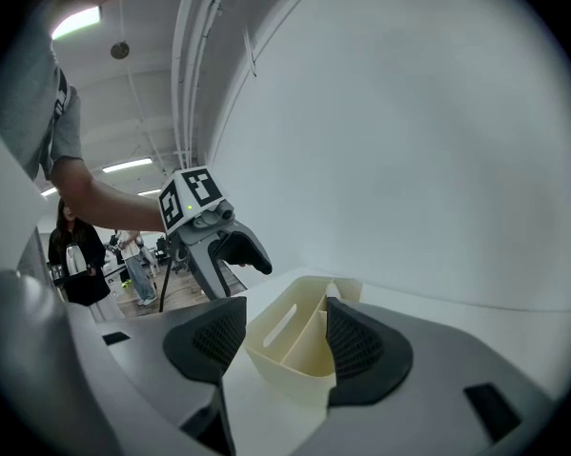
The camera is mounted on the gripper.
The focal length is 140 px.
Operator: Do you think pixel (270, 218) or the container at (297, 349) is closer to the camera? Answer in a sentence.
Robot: In this photo, of pixel (270, 218) and the container at (297, 349), the one closer to the camera is the container at (297, 349).
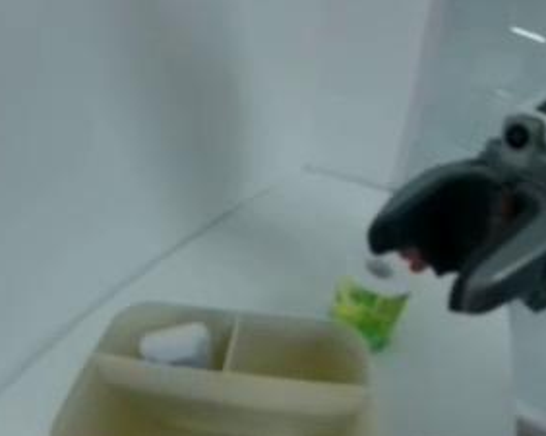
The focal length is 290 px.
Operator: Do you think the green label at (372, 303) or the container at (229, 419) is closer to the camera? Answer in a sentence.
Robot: In this photo, of the green label at (372, 303) and the container at (229, 419), the one closer to the camera is the container.
